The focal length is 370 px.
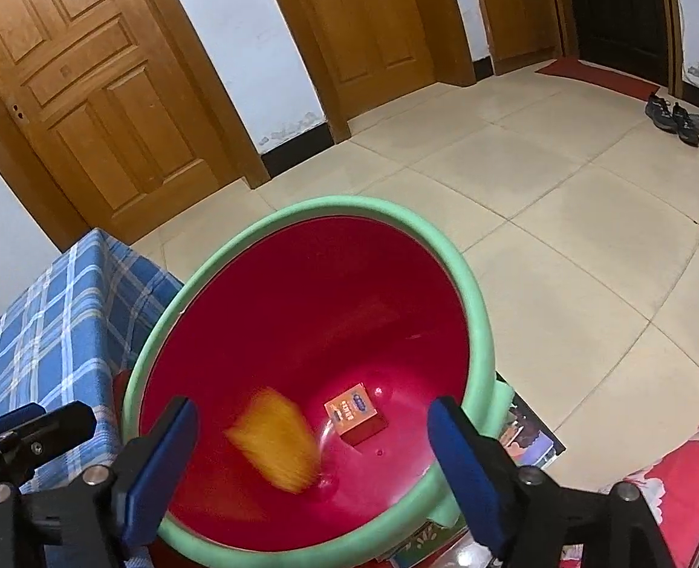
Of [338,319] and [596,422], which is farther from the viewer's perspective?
[596,422]

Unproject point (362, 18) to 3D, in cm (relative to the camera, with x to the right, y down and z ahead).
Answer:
(10.7, -139.0, 158.5)

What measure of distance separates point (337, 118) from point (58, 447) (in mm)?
1743

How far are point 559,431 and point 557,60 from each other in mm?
2532

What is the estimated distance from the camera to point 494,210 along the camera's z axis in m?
1.068

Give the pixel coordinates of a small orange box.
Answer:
(356, 416)

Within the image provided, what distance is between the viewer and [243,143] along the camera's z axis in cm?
147.8

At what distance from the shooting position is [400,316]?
13.19 inches

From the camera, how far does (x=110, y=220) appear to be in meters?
1.532

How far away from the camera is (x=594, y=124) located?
4.175ft

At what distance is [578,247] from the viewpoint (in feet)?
2.854

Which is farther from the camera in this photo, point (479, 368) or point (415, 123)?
point (415, 123)

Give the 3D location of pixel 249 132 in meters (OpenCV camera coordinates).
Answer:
(-0.417, -0.662, 1.470)

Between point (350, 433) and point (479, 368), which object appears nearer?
point (479, 368)

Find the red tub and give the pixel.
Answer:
(311, 319)

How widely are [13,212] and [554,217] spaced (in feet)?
6.572

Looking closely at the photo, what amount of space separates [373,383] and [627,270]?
2.612 feet

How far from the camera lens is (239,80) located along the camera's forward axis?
1.322m

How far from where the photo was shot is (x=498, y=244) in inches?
37.96
